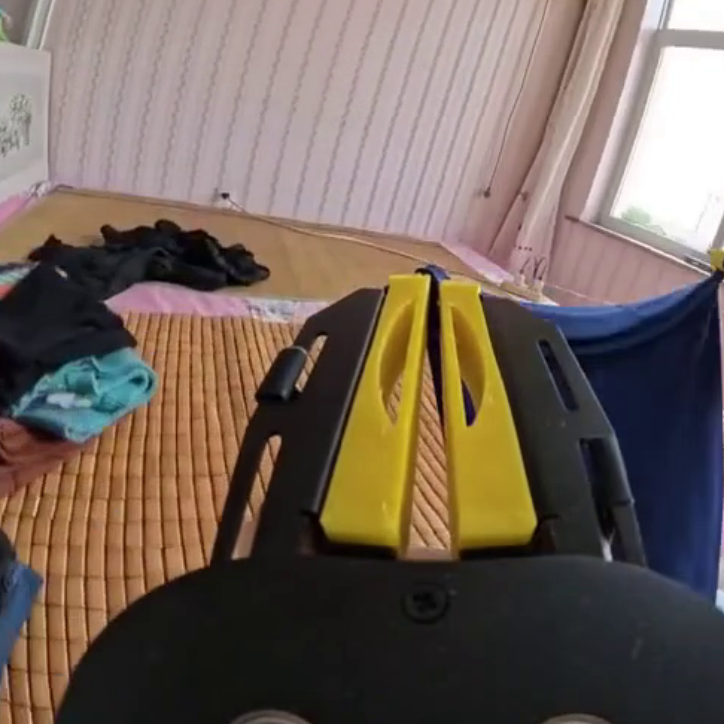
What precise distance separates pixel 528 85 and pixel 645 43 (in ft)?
3.203

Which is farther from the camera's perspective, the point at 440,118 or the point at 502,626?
the point at 440,118

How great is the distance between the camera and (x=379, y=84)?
203.8 cm

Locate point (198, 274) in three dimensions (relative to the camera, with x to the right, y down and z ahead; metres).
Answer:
(-0.510, -0.248, 1.239)

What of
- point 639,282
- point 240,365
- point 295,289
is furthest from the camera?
point 639,282

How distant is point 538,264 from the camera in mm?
2618

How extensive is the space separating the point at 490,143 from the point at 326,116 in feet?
3.943

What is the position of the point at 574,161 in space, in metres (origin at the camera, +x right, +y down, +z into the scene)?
(1.508, -1.407, 2.483)

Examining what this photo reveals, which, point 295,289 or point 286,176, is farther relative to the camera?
point 286,176

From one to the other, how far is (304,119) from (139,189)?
96.4cm

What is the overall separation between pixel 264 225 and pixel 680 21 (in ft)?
10.609

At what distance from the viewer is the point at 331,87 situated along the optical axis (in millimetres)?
1960

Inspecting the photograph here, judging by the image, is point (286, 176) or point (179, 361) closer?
point (179, 361)

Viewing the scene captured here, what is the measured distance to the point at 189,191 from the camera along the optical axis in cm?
201.9

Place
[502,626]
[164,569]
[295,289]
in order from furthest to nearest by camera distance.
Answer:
[295,289] > [164,569] > [502,626]

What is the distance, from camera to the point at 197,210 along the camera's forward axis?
1.946m

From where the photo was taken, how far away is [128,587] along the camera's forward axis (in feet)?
1.551

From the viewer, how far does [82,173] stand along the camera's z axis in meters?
1.749

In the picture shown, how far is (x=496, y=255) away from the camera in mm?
2855

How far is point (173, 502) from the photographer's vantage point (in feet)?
2.001

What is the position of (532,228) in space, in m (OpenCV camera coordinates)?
(1.178, -0.905, 2.619)

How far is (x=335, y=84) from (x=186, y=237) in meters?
1.331

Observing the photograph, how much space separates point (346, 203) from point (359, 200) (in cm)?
8.8
